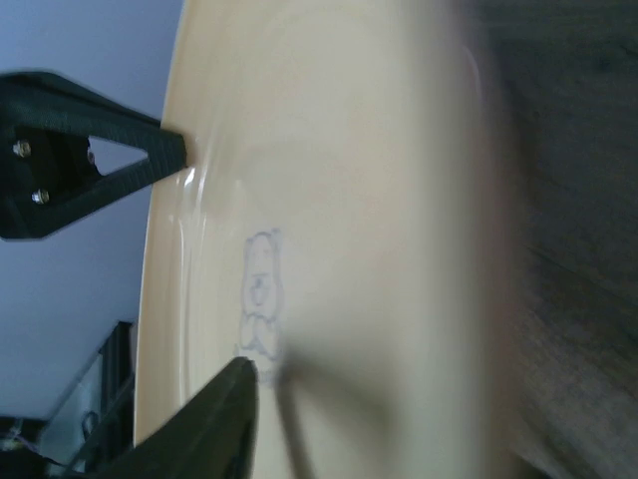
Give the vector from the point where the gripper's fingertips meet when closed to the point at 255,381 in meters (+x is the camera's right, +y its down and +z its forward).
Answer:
(-0.017, 0.001, 0.002)

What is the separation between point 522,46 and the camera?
325mm

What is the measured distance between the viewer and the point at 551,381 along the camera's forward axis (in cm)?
21.4

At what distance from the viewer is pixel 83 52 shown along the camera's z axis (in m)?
0.51

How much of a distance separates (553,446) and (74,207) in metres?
0.27

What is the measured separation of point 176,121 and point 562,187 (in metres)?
0.24

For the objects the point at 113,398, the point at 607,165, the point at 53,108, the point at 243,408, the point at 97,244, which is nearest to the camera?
the point at 243,408

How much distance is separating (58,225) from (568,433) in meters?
0.27

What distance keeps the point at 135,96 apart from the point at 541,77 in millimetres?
513

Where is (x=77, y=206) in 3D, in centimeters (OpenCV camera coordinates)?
(-10.8, -1.5, 17.4)

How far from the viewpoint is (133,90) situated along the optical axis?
55.1 centimetres

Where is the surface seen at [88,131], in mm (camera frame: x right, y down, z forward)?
(-96, -45, 161)

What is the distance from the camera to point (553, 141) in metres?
0.27

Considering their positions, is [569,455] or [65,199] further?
[569,455]

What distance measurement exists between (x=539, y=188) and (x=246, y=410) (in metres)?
0.26

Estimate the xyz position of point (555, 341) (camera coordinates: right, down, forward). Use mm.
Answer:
(137, 59, 220)

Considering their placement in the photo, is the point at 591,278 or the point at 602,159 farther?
the point at 602,159

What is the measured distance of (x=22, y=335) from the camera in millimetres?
676

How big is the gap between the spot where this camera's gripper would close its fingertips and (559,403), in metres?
0.18

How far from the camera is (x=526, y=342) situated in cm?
23.1

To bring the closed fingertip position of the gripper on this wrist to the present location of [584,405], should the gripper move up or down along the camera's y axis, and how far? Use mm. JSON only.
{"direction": "down", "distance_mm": 52}

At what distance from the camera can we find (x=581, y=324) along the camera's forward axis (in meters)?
0.21

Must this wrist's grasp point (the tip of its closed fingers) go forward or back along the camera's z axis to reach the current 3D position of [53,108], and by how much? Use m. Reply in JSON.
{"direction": "forward", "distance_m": 0.059}

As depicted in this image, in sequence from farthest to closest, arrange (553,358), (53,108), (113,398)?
1. (113,398)
2. (553,358)
3. (53,108)

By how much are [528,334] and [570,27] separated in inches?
9.56

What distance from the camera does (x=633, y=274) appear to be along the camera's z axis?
208 mm
